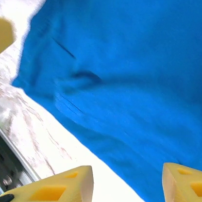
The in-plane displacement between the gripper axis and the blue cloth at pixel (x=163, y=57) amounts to 31 mm to the right and 39 mm up.
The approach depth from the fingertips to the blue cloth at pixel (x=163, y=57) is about 85 mm.
